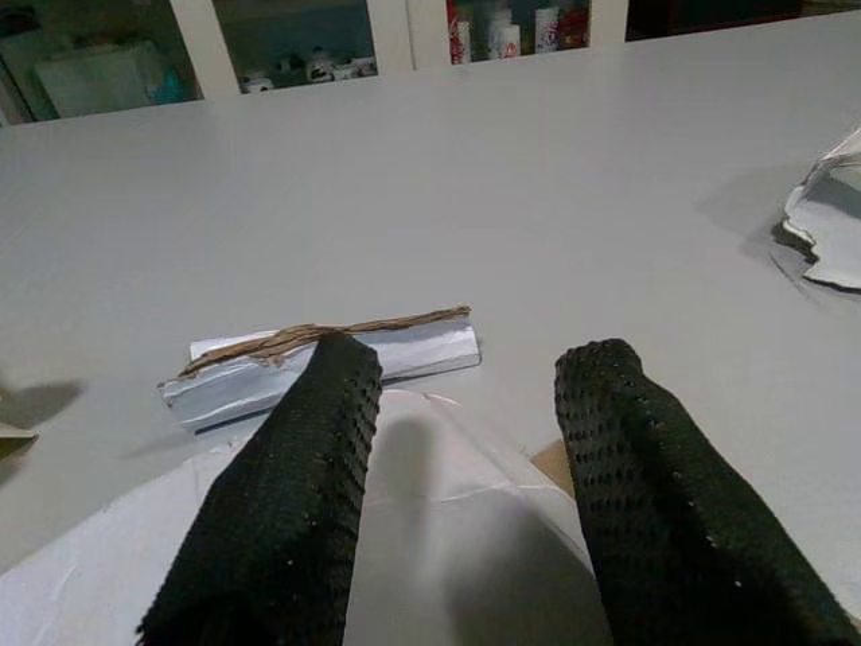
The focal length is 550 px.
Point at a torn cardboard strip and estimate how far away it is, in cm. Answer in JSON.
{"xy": [237, 377], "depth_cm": 17.2}
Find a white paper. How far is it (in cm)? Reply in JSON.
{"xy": [471, 552], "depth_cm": 11.6}
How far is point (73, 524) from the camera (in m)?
0.143
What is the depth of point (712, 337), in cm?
17.2
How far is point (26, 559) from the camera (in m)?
0.133
